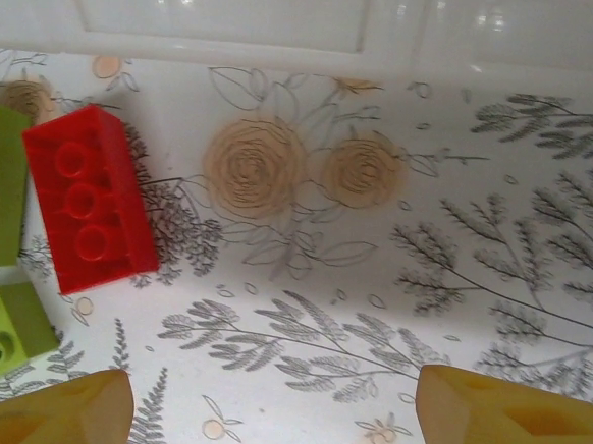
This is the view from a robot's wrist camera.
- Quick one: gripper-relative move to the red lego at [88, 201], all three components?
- 0.069 meters to the left; 0.021 meters up; 0.071 meters forward
